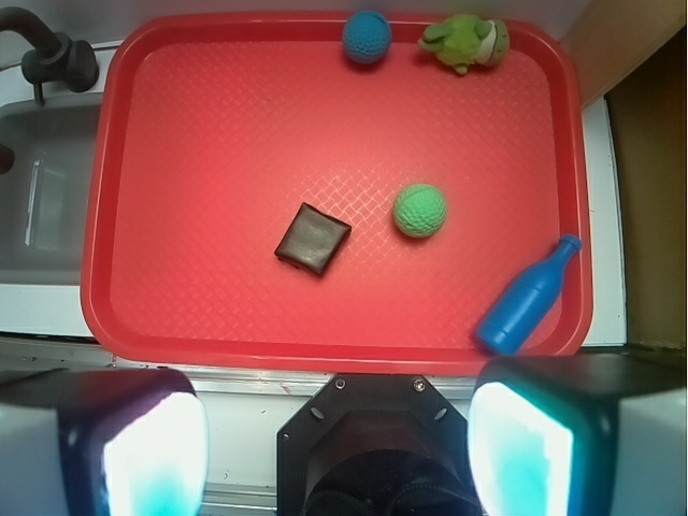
What depth would a depth sensor at the camera report for the black block at <312, 238>? Roughly is fine. -> Approximately 283mm.
i need the depth for the bottle at <528, 299>
Roughly is fine. -> 267mm.
How far off is the green ball at <418, 210> from whoever took this picture? Roughly is fine. -> 264mm, roughly.
How much distance separates the camera from pixel <161, 181>? Roughly is fine. -> Approximately 309mm.
Check whether the distance from the camera to pixel <106, 286> exceeds 600mm. Answer yes or no. -> No
So how far is the black block at <312, 238> from the green ball at <418, 210>? Roughly is fine. -> roughly 85mm
Give the depth of pixel <47, 276> relative to the camera. Roughly is fine. -> It's roughly 307mm from the lens.
what is distance of pixel <95, 28> to the camera
Roughly is fine. -> Roughly 316mm from the viewpoint.
